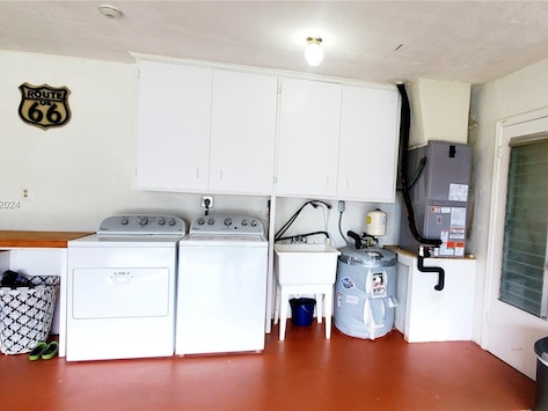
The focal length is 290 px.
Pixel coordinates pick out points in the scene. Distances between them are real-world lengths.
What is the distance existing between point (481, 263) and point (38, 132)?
4.27 meters

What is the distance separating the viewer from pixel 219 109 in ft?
8.20

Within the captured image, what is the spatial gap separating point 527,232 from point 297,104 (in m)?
2.13

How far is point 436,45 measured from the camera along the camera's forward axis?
2236mm

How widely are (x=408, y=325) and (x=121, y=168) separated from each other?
3095 mm

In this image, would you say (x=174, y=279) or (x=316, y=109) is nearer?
(x=174, y=279)

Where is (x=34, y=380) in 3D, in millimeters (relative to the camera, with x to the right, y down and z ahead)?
(-1659, 1209, 1829)

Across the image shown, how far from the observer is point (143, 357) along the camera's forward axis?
7.14 feet

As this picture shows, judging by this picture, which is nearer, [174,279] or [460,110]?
[174,279]

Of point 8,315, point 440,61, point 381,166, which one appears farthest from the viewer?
point 381,166

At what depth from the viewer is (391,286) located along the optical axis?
2.95 meters

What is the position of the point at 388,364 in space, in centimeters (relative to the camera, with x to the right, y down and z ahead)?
(91, 129, 248)

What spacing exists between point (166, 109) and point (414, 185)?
2.43m

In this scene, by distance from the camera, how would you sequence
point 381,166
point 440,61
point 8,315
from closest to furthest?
point 8,315, point 440,61, point 381,166

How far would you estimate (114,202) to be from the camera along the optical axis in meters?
2.63

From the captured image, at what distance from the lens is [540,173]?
8.16 feet

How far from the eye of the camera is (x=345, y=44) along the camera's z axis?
2192 mm

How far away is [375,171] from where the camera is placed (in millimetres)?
2943

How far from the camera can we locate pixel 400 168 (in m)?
3.18

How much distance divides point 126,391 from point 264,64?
8.88 feet

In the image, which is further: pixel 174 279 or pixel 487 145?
pixel 487 145

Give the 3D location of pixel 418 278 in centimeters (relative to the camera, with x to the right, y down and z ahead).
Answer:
(131, 67, 285)

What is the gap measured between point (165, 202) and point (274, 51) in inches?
65.4
